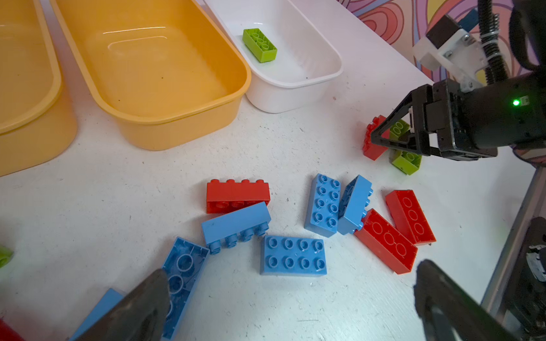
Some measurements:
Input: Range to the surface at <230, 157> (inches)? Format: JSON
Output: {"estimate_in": 10.8}
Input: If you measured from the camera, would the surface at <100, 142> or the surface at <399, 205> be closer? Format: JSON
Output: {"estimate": "surface at <100, 142>"}
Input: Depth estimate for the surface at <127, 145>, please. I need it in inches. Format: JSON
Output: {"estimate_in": 9.7}
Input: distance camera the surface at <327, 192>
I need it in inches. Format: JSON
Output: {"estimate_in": 10.3}
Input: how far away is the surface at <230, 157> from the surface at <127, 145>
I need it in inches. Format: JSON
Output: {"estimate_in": 4.6}
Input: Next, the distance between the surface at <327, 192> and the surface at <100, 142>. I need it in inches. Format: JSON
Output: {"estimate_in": 10.4}
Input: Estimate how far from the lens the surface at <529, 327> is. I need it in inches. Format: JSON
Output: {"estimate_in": 10.3}
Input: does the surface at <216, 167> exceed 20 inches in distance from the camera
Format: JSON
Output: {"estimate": false}
